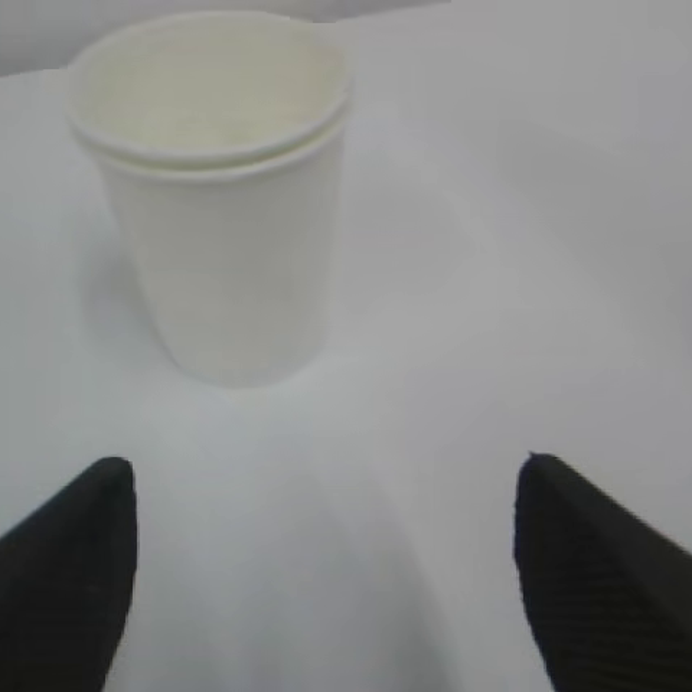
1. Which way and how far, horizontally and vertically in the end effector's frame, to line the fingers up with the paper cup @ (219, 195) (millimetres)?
Left 23 millimetres; up 47 millimetres
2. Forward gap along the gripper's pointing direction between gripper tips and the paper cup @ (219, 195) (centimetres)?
About 4.9 centimetres
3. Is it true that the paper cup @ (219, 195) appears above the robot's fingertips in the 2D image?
Yes
